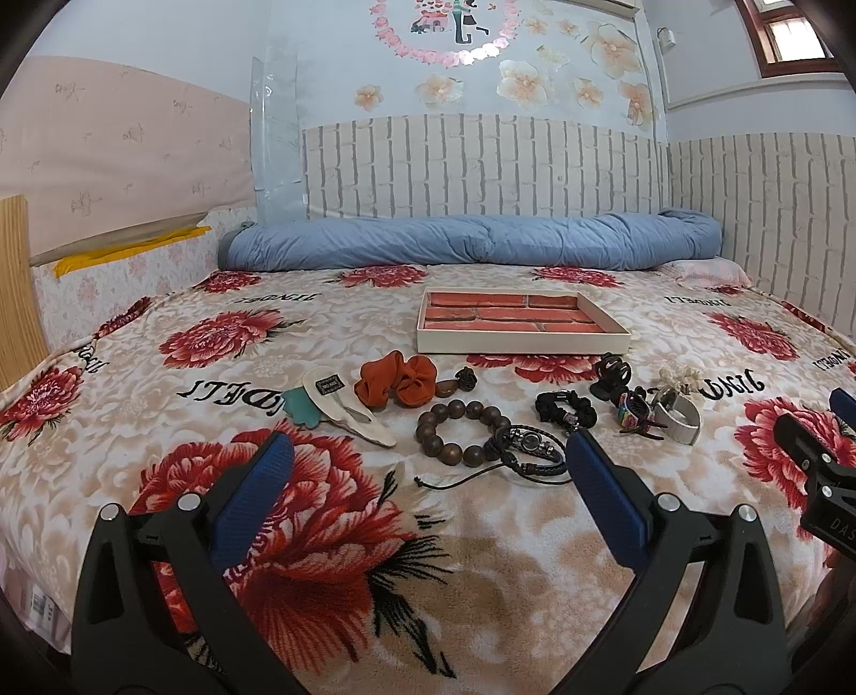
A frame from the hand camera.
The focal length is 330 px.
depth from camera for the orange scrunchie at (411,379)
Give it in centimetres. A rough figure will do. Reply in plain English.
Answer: The z-distance from the camera to the orange scrunchie at (411,379) is 34 centimetres.
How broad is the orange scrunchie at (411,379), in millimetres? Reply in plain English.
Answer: Edge to edge, the orange scrunchie at (411,379) spans 50 millimetres.
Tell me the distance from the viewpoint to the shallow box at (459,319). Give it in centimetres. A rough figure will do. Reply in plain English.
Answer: The shallow box at (459,319) sits 59 centimetres from the camera.
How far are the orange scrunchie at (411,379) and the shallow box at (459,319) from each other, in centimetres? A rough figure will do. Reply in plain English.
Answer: The Euclidean distance from the orange scrunchie at (411,379) to the shallow box at (459,319) measures 27 centimetres.
